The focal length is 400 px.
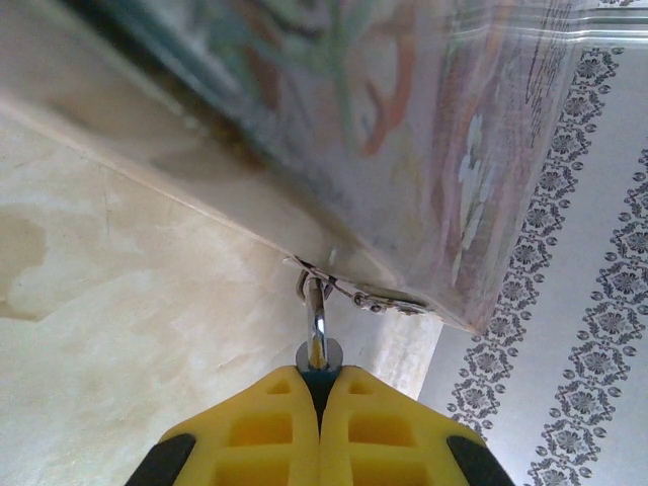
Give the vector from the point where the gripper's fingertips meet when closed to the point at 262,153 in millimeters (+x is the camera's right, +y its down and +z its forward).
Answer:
(-16, -61, 19)

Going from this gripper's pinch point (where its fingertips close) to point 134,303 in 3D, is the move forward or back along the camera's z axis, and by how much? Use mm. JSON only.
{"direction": "forward", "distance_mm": 27}

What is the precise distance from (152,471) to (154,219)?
0.080 m

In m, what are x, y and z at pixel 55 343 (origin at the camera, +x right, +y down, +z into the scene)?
(-0.069, 0.026, 0.104)

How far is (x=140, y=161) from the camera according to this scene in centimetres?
10.1

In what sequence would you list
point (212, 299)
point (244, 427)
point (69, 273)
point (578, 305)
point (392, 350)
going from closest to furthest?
point (244, 427), point (69, 273), point (212, 299), point (392, 350), point (578, 305)

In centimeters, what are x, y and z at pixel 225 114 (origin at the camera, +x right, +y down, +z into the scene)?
(-2.3, -3.3, 10.0)

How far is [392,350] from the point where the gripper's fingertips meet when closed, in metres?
0.314

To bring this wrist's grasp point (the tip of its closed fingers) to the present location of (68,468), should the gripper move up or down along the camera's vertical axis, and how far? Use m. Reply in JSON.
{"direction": "down", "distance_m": 0.033}

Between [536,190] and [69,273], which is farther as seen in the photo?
[536,190]

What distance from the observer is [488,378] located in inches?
24.32

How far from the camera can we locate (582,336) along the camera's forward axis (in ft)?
1.862

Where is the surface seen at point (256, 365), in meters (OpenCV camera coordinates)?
(-0.029, 0.057, 0.191)

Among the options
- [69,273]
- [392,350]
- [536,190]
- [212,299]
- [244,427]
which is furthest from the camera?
[536,190]

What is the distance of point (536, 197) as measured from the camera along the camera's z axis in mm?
618

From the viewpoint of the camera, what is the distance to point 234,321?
0.166 metres

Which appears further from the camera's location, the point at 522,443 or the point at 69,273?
the point at 522,443

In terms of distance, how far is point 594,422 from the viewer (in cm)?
54.8

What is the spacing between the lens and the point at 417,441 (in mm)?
63

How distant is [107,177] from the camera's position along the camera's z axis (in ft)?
0.337

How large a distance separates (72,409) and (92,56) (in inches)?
3.79

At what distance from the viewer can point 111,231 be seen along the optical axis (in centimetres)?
10.8

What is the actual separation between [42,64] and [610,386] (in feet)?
2.279

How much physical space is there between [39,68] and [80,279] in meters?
0.053

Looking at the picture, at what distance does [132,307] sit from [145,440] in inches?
2.22

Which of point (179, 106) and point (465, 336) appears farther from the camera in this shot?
point (465, 336)

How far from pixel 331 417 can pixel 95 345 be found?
0.081 metres
